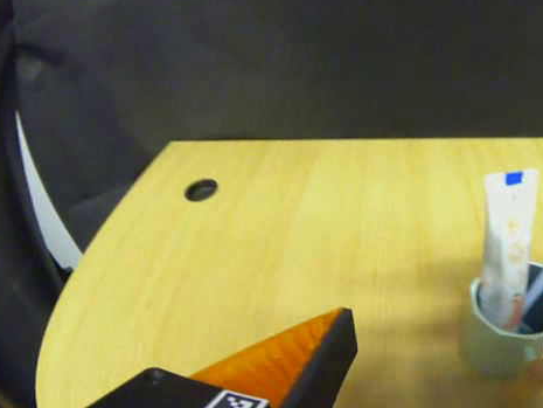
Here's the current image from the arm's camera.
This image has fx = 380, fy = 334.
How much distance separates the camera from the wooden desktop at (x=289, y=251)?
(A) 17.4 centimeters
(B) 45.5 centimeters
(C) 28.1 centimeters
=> (B) 45.5 centimeters
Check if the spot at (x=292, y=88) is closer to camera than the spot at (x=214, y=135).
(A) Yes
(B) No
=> (A) Yes
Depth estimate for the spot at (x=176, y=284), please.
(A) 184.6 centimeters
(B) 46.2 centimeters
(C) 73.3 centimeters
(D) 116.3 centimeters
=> (B) 46.2 centimeters
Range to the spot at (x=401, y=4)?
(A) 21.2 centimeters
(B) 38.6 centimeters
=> (B) 38.6 centimeters
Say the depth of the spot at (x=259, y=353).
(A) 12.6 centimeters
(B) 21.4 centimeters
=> (A) 12.6 centimeters
